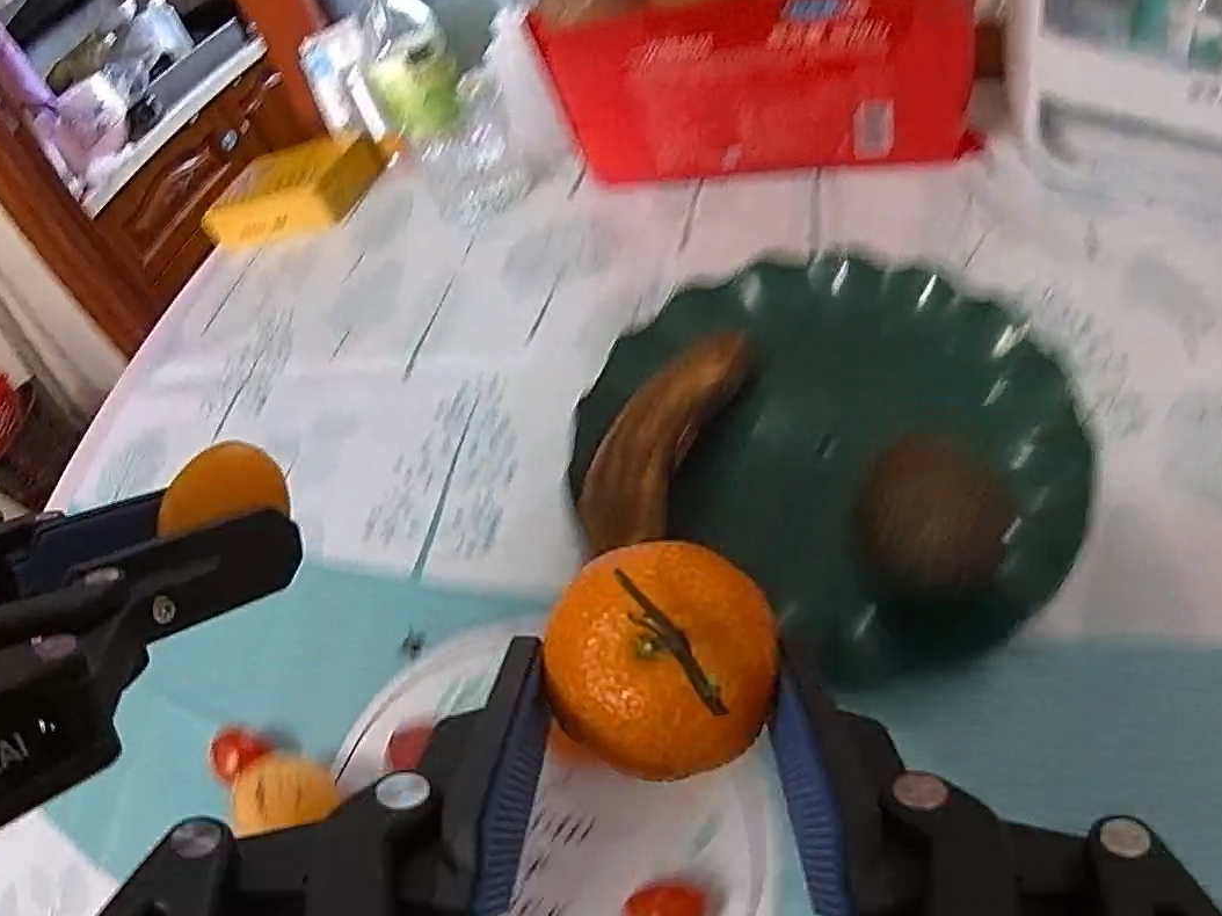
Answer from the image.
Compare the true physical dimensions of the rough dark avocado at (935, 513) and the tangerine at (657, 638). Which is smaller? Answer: tangerine
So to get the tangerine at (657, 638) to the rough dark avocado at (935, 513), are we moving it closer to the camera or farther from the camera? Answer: farther
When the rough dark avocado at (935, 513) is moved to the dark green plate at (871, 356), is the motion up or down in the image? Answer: up
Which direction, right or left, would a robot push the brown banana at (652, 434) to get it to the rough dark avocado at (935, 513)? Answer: right
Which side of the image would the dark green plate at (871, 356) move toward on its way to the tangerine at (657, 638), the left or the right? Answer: left
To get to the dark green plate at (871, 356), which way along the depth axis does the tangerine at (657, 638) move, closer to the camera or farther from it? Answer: farther
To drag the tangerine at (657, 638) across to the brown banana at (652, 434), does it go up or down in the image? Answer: up
